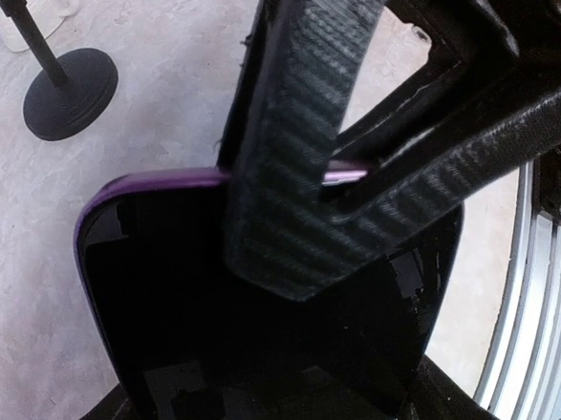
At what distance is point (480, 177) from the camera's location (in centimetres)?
4.4

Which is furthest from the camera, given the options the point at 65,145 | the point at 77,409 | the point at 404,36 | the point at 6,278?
the point at 404,36

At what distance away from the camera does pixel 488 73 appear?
49mm

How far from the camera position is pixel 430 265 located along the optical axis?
0.07 meters

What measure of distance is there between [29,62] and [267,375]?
1.485ft

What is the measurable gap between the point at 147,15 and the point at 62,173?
0.694 feet

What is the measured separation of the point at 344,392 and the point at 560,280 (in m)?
0.29

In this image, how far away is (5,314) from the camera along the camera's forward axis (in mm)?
215

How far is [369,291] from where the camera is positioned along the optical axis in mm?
64

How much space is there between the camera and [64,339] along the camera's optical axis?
8.38 inches

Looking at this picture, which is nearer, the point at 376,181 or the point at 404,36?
the point at 376,181

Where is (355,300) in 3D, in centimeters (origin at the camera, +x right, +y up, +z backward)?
(1.5, -1.8, -6.4)

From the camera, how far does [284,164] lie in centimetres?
4.1

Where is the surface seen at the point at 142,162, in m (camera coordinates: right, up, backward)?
(-0.115, 0.039, -0.264)

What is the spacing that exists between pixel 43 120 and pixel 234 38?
0.21m

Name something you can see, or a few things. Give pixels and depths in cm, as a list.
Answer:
- phone [161,290]: 5.3 cm

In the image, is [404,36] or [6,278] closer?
[6,278]

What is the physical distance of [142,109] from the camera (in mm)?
282
